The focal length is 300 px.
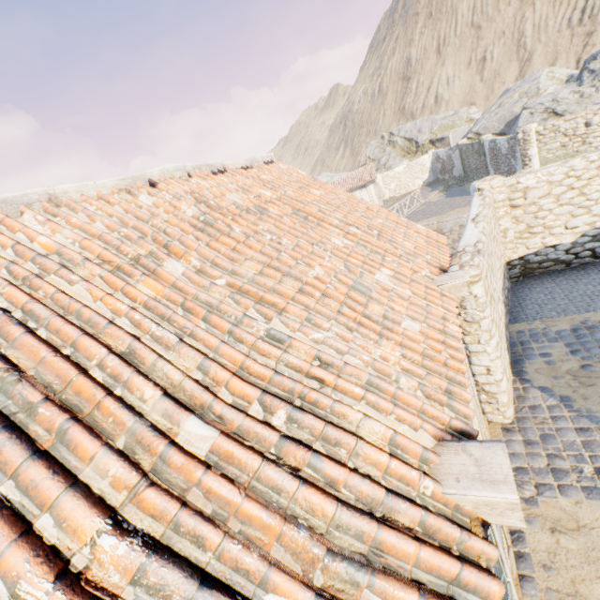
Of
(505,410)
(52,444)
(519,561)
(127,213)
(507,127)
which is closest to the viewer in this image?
(52,444)

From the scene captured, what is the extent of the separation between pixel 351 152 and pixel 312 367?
78.8 meters

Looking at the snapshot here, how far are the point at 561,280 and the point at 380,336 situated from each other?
860 cm

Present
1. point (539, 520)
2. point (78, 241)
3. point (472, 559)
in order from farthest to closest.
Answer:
1. point (539, 520)
2. point (78, 241)
3. point (472, 559)

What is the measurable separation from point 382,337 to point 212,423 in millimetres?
1774

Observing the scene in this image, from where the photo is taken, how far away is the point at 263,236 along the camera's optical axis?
3742mm

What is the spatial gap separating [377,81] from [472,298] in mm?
84704

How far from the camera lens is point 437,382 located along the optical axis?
256 centimetres

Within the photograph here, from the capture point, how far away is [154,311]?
87.2 inches

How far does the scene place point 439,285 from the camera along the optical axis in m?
4.19

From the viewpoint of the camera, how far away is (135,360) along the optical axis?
6.14 ft

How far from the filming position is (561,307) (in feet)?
24.5

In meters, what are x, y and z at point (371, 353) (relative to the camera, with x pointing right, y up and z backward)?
(0.63, -0.47, -2.63)

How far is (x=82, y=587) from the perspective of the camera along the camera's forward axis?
1.07 metres

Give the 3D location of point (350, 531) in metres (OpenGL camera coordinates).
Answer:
(0.25, -1.14, -1.48)

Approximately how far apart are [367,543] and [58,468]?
4.81 ft

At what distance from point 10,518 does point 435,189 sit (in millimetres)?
33020

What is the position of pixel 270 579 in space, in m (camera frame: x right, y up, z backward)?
(-0.12, -1.15, -1.23)

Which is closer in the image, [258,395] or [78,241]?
[258,395]

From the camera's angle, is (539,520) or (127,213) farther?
(539,520)

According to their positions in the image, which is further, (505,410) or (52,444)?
(505,410)

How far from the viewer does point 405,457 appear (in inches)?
77.5

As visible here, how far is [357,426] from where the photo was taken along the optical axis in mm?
2029
